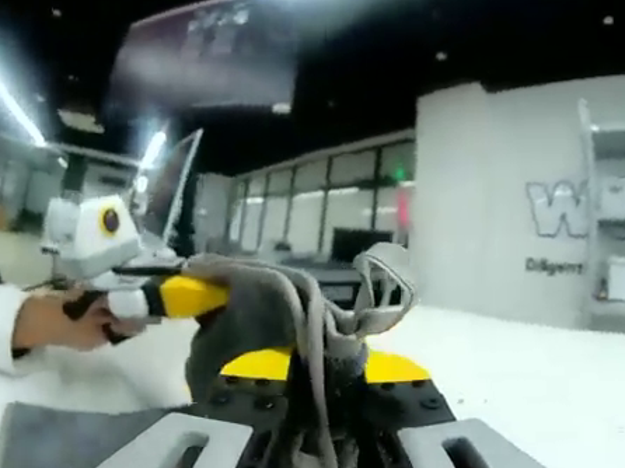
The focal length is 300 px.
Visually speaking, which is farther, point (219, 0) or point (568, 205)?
point (568, 205)

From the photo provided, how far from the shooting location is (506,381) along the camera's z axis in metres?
0.341

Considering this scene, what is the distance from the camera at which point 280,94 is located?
517 mm

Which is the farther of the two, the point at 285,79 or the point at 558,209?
the point at 558,209

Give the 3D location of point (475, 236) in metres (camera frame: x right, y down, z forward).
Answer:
(1.396, 0.038, 2.279)

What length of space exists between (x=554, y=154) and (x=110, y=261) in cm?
281.3

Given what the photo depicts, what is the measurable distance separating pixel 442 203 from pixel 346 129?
6.836ft

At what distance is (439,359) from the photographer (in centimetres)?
46.3

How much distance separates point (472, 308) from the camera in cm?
227.9

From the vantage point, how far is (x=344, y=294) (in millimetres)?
2425

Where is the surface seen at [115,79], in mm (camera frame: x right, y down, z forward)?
(-569, -429, 625)

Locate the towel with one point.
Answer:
[257,308]

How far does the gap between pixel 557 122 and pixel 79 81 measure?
17.032 ft

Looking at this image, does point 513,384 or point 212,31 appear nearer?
point 513,384

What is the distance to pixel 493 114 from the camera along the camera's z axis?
225.5 centimetres

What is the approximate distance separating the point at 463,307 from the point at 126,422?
8.656 ft

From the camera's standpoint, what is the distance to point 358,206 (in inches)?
160.38

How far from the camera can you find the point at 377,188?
3847 millimetres
